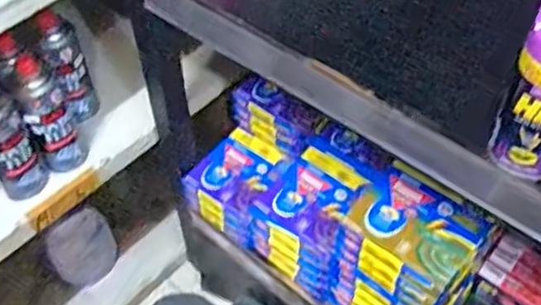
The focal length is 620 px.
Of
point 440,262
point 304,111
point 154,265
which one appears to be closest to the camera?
point 440,262

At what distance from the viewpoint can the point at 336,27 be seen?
80.9 cm

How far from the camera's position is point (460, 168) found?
886mm

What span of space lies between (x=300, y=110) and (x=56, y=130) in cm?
35.9

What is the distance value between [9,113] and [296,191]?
40.6 cm

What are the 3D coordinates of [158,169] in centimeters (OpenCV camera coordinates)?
(-23.0, 3.2, 124.6)

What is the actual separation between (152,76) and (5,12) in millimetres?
245

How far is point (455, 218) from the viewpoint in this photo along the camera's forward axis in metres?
0.753

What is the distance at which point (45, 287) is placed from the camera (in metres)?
1.137

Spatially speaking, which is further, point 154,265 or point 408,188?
point 154,265

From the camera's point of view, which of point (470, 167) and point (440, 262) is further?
point (470, 167)

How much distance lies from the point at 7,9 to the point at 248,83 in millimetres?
444

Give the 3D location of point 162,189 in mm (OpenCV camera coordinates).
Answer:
(-224, 75, 1265)

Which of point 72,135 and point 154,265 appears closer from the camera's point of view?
point 72,135

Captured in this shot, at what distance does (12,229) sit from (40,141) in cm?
12.9

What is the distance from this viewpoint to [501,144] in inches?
19.01

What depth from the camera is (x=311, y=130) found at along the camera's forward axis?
0.945m

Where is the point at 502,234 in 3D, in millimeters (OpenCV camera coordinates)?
(318, 111, 902)

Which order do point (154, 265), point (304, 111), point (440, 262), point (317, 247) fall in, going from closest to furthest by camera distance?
point (440, 262)
point (317, 247)
point (304, 111)
point (154, 265)

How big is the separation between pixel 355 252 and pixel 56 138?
1.410ft

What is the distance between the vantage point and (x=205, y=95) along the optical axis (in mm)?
1009

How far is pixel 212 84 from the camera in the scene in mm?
1005

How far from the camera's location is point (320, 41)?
2.662ft
